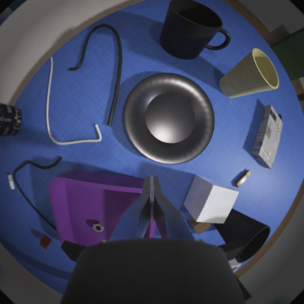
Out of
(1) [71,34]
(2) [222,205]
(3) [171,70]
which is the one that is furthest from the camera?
(1) [71,34]

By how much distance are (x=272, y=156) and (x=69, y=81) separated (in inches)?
18.83

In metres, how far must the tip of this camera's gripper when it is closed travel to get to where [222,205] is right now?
0.13

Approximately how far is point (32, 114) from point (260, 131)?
51.0cm

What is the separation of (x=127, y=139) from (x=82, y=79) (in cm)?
14.4

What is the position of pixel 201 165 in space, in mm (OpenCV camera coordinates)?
(91, 24, 220)

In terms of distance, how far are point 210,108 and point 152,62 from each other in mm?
133

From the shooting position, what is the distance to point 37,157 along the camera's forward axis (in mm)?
183

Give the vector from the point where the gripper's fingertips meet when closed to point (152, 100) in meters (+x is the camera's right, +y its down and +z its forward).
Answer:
(0.000, -0.117, 0.080)

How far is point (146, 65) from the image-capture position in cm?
19.2

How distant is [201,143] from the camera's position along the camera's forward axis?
0.662 feet

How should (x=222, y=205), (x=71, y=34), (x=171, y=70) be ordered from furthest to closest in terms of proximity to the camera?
(x=71, y=34)
(x=171, y=70)
(x=222, y=205)

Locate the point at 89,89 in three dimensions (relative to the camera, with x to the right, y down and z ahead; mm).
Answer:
(-110, -110, 185)

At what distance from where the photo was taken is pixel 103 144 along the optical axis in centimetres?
19.8

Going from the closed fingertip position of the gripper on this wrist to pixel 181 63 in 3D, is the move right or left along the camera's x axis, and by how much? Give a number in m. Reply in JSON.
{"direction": "right", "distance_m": 0.057}

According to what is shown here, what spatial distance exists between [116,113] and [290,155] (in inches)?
22.31

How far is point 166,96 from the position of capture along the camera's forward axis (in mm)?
198

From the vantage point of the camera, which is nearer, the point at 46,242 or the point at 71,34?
the point at 46,242

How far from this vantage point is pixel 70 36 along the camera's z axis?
0.27 metres

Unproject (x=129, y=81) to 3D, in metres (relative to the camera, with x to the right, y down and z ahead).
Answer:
(-0.039, -0.120, 0.192)

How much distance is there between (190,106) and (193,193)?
0.15 m

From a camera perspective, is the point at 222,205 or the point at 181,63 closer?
the point at 222,205

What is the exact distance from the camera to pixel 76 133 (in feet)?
0.62

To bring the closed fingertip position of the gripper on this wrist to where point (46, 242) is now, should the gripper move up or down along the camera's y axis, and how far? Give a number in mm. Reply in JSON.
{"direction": "down", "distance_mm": 192}

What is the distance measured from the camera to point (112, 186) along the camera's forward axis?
0.16 meters

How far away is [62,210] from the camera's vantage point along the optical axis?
174mm
